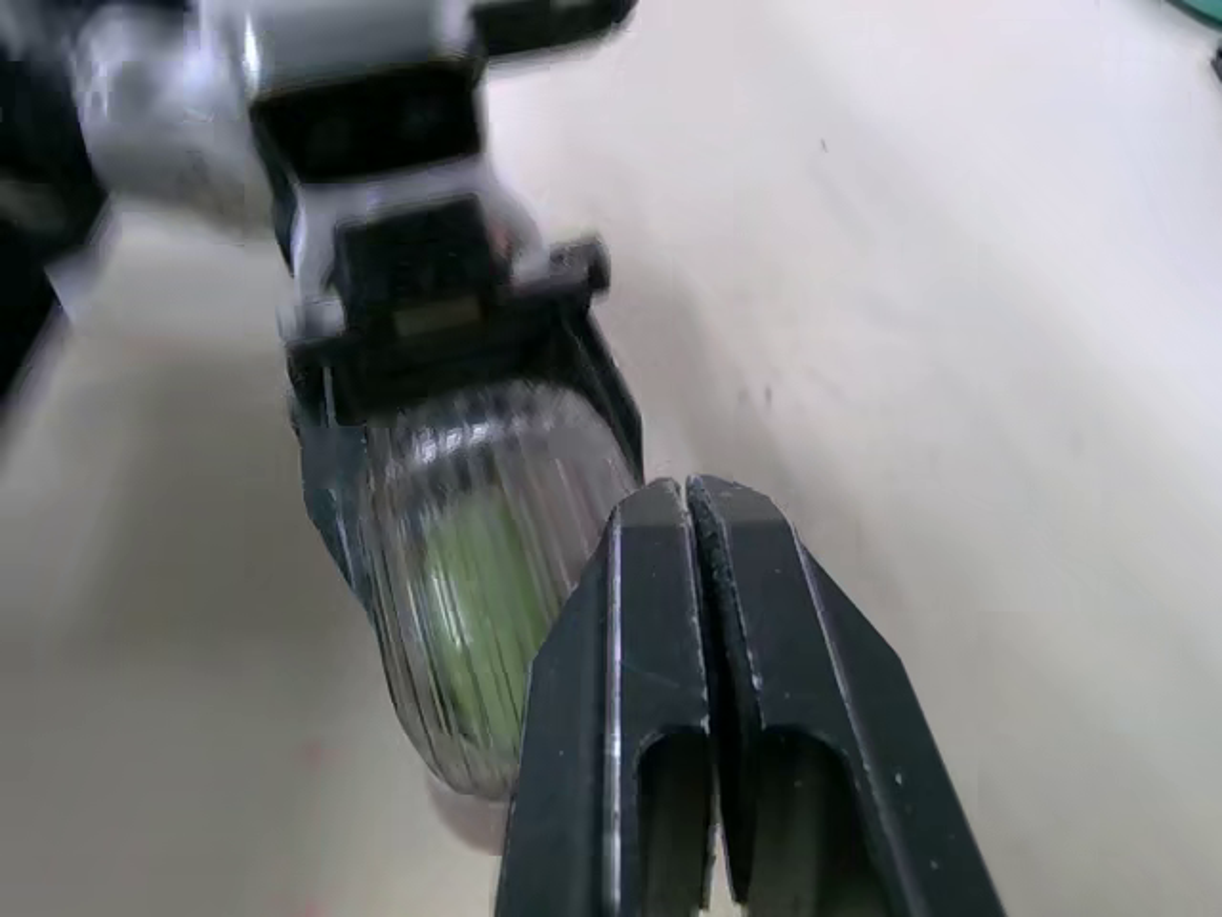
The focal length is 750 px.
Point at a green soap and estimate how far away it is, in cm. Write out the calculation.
Location: (493, 612)
Edge pixels: (486, 491), (499, 750)
Span in the image = √((499 - 486)² + (750 - 491)²) = 259 px
Actual span ≈ 3.8 cm
Distance = focal length × actual span / span in the image = 750 × 3.8 / 259 = 11.0 cm
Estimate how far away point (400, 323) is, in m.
0.15
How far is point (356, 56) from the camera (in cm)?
12.9
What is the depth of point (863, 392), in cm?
25.4
